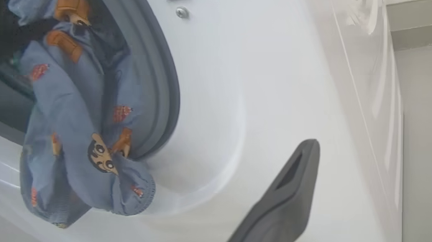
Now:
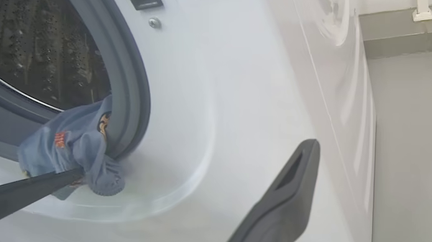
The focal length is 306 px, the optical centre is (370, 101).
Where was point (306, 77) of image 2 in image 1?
[339, 67]
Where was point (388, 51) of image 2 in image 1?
[415, 42]
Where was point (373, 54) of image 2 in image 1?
[401, 45]
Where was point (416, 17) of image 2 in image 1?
out of view
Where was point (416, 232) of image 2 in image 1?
out of view
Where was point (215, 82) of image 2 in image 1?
[245, 74]
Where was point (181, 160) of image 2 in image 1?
[211, 155]
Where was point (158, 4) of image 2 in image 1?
out of view
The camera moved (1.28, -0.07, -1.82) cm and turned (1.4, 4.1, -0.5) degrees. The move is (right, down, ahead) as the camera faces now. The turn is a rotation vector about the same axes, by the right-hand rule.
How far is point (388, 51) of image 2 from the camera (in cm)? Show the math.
Match in image 1: (415, 42)
Lens distortion: small
Without the rotation = (415, 42) rotated by (-1.4, -4.1, 0.5) degrees = (393, 50)
Parallax in x = 393 - 388 = 5 px, too small to triangulate
Depth by eye ≈ 102.9 cm
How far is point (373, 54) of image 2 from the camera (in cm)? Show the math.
Match in image 1: (401, 45)
Lens distortion: small
Without the rotation = (401, 45) rotated by (-1.4, -4.1, 0.5) degrees = (379, 53)
Parallax in x = 379 - 373 = 6 px, too small to triangulate
Depth by eye ≈ 102.9 cm
